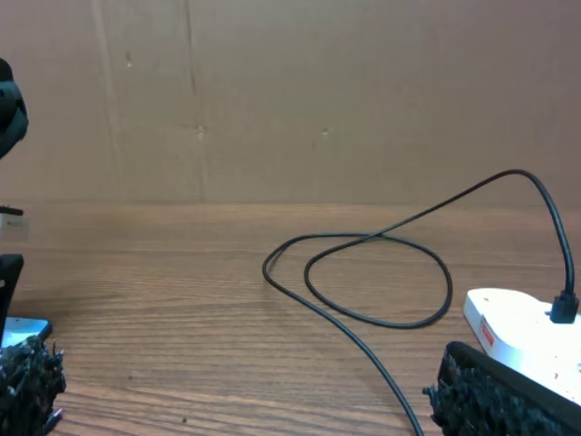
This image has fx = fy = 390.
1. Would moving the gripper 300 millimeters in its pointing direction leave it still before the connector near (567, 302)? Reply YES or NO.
NO
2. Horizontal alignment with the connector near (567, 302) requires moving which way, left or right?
Right
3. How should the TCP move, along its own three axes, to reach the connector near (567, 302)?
Right 239 millimeters, down 110 millimeters, forward 171 millimeters
